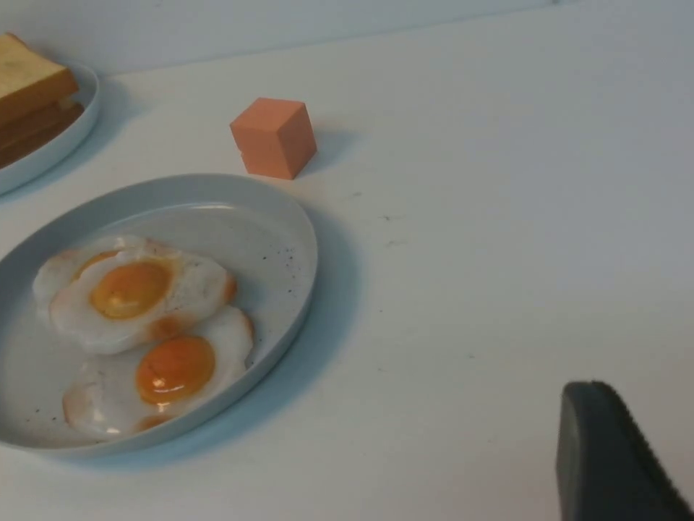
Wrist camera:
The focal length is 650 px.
> What's the distance to pixel (x=448, y=295) from the camera position in inches? Answer in a sentence.
The distance from the camera to pixel (x=448, y=295) is 12.5 inches.
> I need the actual distance from pixel (x=100, y=82) to pixel (x=390, y=142), not the on-screen one. Use inches. Answer in a sentence.
A string stretched from pixel (x=100, y=82) to pixel (x=390, y=142) would measure 11.1 inches.
> What's the camera's distance to pixel (x=609, y=243) in inches? Answer in a sentence.
In this image, the depth of pixel (x=609, y=243) is roughly 12.7 inches.
> Determine the distance from pixel (x=609, y=243) to pixel (x=61, y=329). Use inches. Answer in a sentence.
A string stretched from pixel (x=609, y=243) to pixel (x=61, y=329) would measure 10.7 inches.
